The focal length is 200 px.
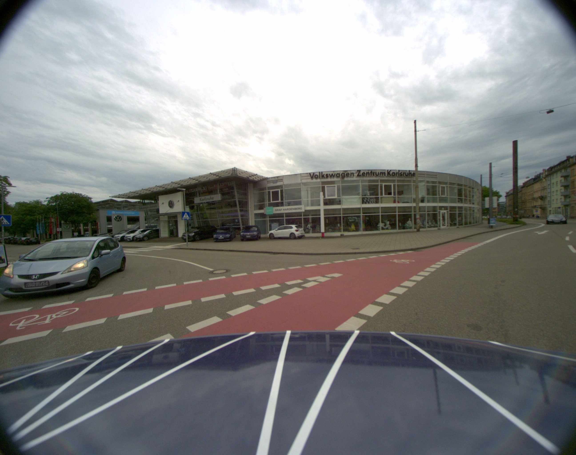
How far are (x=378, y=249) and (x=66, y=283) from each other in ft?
42.6

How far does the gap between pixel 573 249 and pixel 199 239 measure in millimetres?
26916

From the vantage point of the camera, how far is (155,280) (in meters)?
7.07

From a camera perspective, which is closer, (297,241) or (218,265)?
(218,265)

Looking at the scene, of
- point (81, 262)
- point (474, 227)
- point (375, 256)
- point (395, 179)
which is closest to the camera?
point (81, 262)

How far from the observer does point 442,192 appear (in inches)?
1107

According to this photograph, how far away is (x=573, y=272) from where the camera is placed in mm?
5724

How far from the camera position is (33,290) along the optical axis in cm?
496

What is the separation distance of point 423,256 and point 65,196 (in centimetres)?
6344

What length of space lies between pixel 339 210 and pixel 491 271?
17534 mm

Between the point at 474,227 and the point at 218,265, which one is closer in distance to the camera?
the point at 218,265

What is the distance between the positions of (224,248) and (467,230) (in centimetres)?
2596

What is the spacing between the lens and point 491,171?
947 inches

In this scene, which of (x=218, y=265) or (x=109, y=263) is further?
(x=218, y=265)

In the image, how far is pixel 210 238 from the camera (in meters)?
24.8

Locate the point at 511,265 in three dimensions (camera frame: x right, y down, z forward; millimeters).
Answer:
(7647, 1216, 6973)

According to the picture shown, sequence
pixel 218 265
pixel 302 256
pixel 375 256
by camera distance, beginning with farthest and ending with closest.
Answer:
1. pixel 302 256
2. pixel 375 256
3. pixel 218 265

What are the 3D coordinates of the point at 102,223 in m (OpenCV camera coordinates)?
(-45.50, -1.63, 49.33)

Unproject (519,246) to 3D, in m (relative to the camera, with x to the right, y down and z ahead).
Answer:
(12.45, 0.91, 10.91)

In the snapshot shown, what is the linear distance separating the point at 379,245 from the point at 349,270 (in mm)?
7984

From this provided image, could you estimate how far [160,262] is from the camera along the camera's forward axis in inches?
427

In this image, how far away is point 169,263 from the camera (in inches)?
409

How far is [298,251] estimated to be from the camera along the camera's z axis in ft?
42.2
